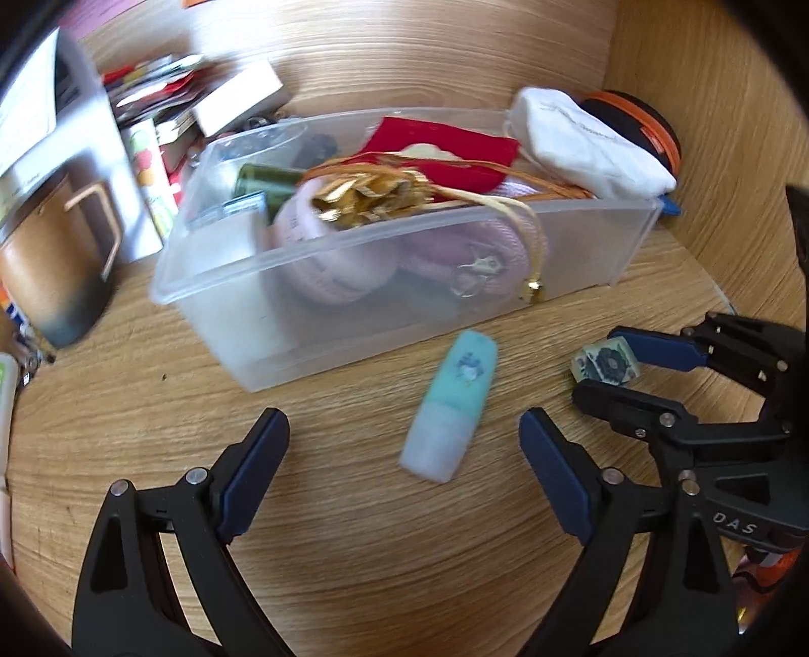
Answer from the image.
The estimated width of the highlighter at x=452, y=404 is 1.0 inches.
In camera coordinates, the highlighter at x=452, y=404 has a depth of 4.7 inches.
